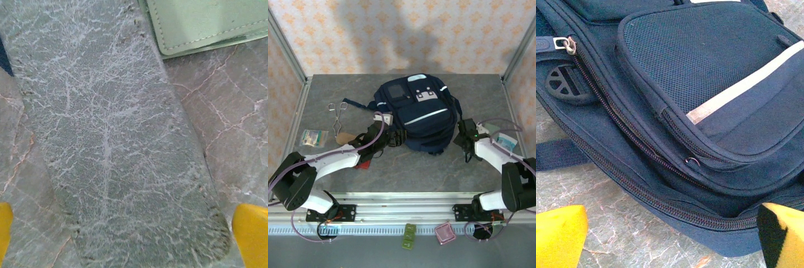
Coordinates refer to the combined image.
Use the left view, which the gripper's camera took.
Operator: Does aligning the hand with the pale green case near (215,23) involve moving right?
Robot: Yes.
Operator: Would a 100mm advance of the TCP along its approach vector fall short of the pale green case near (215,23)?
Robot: No.
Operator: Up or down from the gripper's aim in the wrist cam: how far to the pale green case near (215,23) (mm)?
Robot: 74mm up.
